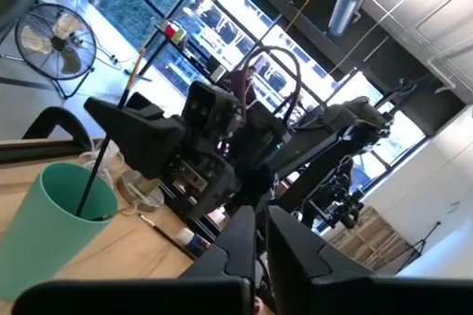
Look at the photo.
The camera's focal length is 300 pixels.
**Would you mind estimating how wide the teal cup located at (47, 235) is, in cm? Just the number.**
6.1

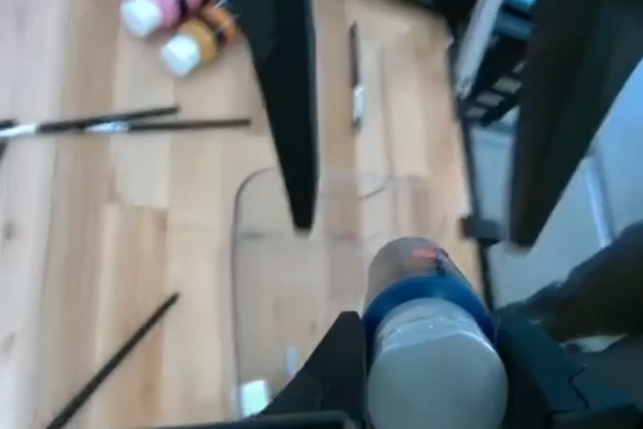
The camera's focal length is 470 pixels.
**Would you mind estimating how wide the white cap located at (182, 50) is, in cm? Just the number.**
3.2

